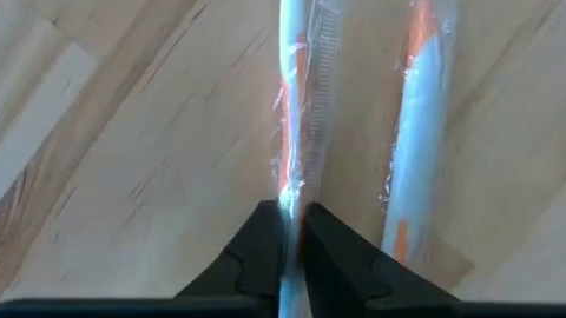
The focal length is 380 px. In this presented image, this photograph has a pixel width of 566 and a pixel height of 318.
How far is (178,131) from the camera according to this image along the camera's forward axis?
4.20 inches

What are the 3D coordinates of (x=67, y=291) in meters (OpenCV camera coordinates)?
(-0.063, 0.039, 0.106)

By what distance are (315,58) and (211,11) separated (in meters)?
0.032

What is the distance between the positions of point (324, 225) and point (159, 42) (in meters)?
0.066

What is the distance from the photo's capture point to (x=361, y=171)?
12.0 centimetres

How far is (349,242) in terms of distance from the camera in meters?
0.079

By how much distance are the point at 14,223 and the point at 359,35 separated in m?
0.112

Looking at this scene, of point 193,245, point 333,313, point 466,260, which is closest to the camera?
point 333,313

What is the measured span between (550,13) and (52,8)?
0.485ft

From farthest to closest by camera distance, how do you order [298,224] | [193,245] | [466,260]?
1. [466,260]
2. [193,245]
3. [298,224]

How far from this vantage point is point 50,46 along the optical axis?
0.096 m

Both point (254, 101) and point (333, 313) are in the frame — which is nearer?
point (333, 313)

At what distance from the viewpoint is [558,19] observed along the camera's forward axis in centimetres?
12.7

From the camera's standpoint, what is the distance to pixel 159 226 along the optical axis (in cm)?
10.9

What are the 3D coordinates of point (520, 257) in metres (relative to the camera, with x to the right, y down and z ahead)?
(0.080, 0.033, 0.136)

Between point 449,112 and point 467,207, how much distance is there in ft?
0.105

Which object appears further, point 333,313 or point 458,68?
point 458,68

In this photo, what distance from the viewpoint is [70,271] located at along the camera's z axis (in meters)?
0.105

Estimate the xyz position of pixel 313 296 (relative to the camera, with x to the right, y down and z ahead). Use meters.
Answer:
(0.006, 0.030, 0.083)

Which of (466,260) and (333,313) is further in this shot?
(466,260)

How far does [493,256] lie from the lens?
0.439 feet

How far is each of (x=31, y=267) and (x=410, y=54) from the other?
0.419ft

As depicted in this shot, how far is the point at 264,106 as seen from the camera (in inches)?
4.35
